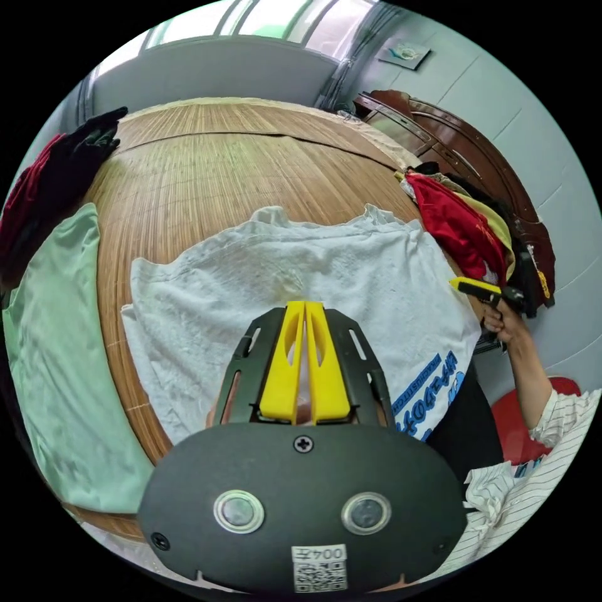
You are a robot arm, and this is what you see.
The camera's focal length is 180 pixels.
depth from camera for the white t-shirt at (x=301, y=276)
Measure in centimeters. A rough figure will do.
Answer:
24 cm
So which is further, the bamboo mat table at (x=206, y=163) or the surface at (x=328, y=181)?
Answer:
the surface at (x=328, y=181)
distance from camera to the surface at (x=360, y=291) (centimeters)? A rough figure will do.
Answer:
28 cm
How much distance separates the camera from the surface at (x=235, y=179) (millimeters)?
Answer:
296 mm
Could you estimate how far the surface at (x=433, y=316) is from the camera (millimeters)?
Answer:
320 mm
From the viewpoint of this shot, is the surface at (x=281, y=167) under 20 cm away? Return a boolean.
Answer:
false
